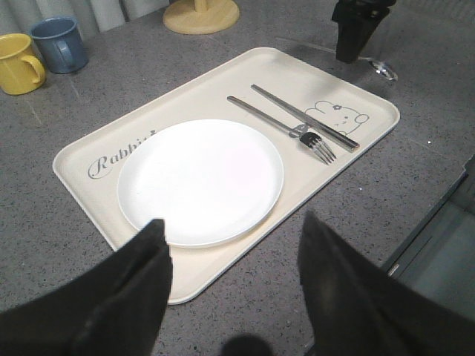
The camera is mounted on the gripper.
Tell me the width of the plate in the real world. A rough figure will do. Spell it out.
Seven inches.
